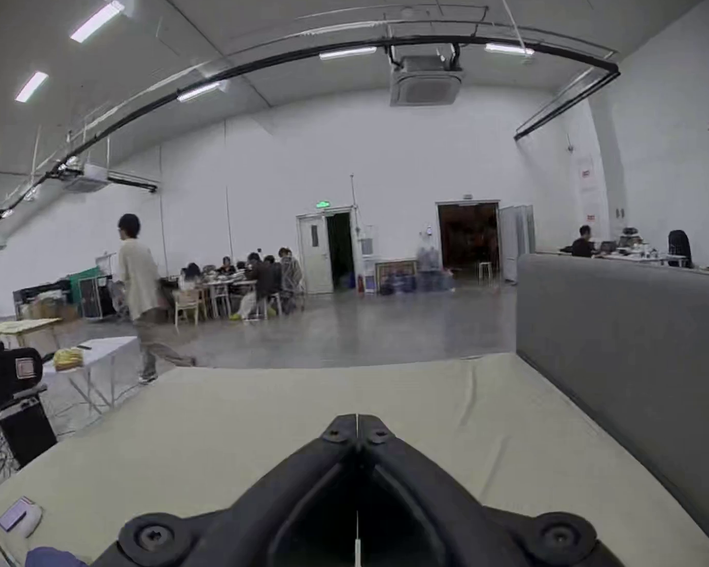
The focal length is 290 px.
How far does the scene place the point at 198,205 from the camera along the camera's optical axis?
7.453 m

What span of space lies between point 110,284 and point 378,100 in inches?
323.64

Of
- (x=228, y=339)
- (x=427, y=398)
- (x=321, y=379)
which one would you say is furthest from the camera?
(x=228, y=339)

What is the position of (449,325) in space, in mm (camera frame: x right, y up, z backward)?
(1287, -574, -3817)

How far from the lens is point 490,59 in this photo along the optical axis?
16.500ft

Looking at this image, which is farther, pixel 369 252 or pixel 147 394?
pixel 369 252

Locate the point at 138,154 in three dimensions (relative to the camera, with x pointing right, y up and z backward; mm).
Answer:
(-7194, 4356, -7409)

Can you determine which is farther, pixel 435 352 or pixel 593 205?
pixel 593 205

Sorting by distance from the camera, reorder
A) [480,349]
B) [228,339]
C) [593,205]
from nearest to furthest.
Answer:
1. [480,349]
2. [228,339]
3. [593,205]

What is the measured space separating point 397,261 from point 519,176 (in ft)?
13.194

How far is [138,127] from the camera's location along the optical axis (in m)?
5.920

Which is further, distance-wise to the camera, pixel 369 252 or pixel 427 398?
pixel 369 252

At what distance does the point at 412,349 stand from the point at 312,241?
4900 mm

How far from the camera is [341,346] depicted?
3.419 metres

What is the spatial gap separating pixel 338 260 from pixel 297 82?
15.415ft

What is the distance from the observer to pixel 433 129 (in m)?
6.651

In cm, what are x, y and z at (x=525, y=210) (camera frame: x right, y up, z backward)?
(382.0, 164.3, -570.0)

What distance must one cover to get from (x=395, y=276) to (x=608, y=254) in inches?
174.20

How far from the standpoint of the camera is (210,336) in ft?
13.791

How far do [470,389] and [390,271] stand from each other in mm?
5722

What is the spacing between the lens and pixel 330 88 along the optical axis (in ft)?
21.089

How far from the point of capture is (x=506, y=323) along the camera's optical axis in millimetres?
3619

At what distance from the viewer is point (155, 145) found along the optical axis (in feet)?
24.010
